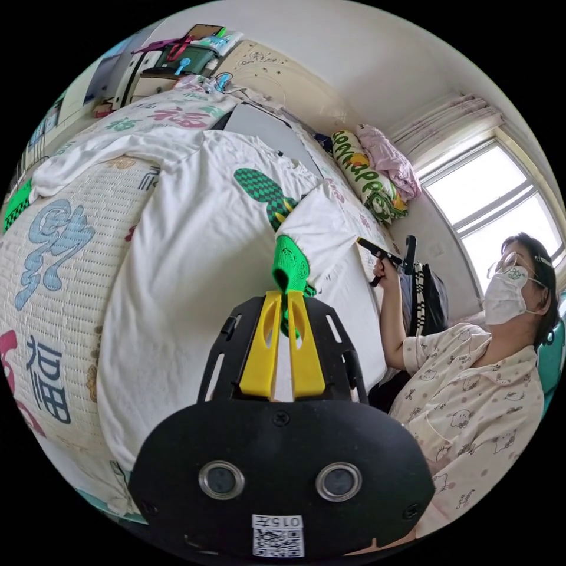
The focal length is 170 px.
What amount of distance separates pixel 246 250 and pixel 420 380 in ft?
1.921

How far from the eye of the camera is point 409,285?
2.422 feet

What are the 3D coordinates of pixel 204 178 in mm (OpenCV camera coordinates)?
(-182, -249, 300)

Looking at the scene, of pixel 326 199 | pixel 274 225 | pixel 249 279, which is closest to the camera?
pixel 249 279

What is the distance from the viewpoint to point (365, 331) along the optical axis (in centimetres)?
46.4

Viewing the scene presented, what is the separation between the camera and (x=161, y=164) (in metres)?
0.245

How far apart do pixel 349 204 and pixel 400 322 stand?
83.0 centimetres

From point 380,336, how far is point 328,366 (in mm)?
569

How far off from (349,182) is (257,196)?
1.507 meters

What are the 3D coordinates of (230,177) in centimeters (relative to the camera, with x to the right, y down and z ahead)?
(-13.9, -28.3, 35.0)

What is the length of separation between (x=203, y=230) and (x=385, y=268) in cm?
59.1

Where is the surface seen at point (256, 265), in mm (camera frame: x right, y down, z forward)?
(-55, -44, 308)

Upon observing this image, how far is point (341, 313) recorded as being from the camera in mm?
417

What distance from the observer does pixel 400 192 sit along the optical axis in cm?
135.1

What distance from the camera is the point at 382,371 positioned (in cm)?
45.3

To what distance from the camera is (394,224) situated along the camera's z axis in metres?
1.710

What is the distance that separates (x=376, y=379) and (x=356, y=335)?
0.168 metres

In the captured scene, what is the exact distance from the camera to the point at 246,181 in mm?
382

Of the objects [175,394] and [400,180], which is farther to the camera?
[400,180]

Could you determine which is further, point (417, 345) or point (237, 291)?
point (417, 345)

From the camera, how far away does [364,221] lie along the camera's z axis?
3.474ft

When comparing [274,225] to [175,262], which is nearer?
[175,262]

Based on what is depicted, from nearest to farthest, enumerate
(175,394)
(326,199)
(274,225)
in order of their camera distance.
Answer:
1. (175,394)
2. (274,225)
3. (326,199)
